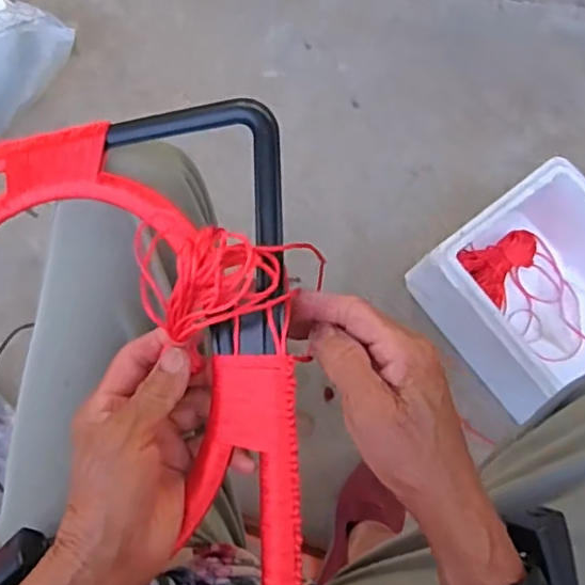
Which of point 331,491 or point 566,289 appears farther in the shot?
point 566,289

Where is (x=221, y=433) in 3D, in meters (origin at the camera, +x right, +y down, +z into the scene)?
(-0.041, 0.079, 0.355)

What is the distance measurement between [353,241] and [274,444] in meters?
0.60

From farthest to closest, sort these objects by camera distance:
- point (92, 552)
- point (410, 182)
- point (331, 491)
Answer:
point (410, 182)
point (331, 491)
point (92, 552)

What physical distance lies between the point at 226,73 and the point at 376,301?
0.41m

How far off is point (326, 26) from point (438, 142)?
0.836ft

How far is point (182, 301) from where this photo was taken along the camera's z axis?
0.33 meters

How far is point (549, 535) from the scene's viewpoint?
36.3cm

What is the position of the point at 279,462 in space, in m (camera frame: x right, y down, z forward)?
(-0.009, 0.090, 0.342)

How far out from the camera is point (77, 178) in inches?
15.96

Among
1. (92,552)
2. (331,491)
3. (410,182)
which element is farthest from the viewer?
(410,182)

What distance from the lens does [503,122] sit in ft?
3.11

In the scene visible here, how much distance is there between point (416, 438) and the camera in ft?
1.05

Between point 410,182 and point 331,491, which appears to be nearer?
point 331,491

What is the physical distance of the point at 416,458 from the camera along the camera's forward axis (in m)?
0.32

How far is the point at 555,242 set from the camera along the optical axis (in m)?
0.91

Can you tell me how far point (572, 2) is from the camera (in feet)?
3.41

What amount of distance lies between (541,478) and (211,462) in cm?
24.3

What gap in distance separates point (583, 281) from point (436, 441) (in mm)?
678

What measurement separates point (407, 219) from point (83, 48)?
0.55 meters

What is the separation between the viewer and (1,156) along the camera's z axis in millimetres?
434

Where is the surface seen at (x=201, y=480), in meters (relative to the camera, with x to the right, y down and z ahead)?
(-0.053, 0.105, 0.356)
